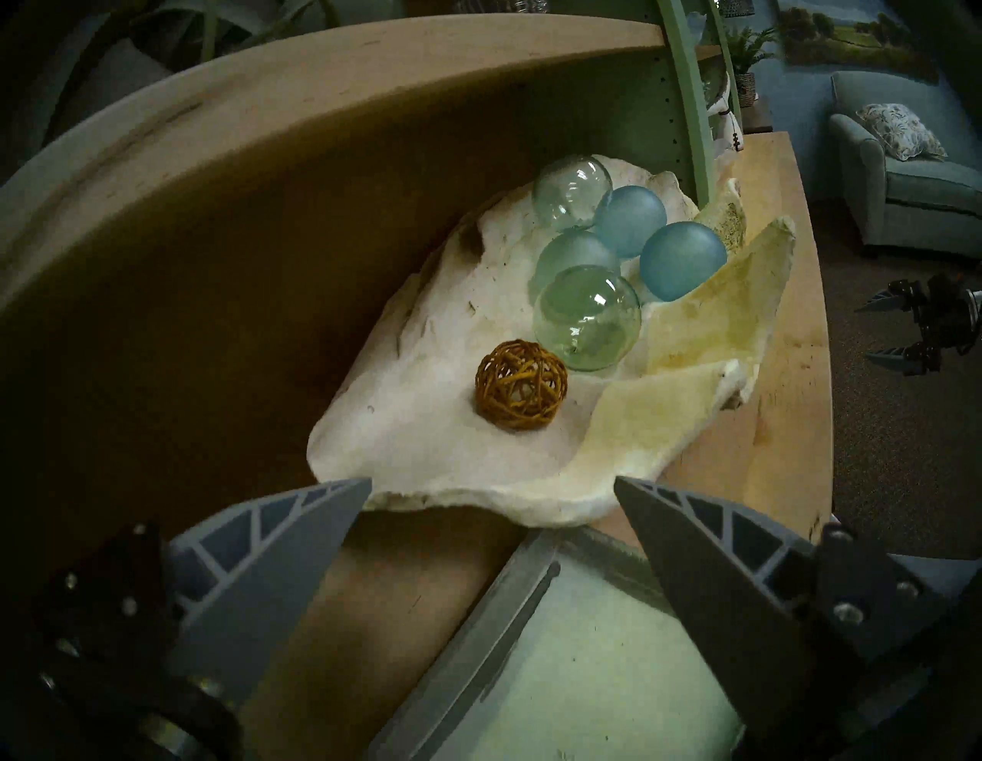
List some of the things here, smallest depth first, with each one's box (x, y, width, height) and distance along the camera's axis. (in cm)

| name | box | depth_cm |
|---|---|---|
| gray framed panel | [362, 528, 377, 233] | 27.2 |
| brown wicker ball | [475, 339, 92, 91] | 29.0 |
| clear green glass ball | [533, 265, 108, 106] | 35.0 |
| blue frosted glass ball | [639, 221, 88, 80] | 35.7 |
| blue frosted glass ball | [529, 229, 91, 75] | 42.7 |
| blue frosted glass ball | [532, 155, 81, 75] | 43.3 |
| blue frosted glass ball | [592, 186, 75, 73] | 44.8 |

